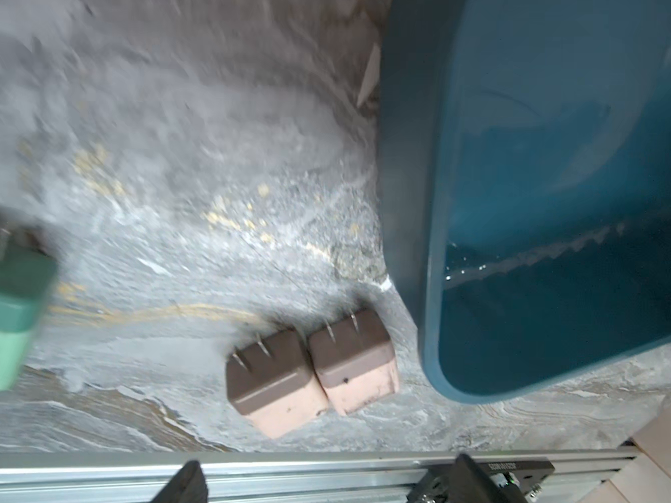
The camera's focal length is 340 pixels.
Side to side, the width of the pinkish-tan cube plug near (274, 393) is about forty-two millimetres.
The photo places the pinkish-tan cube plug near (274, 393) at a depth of one hundred sixty-six millimetres.
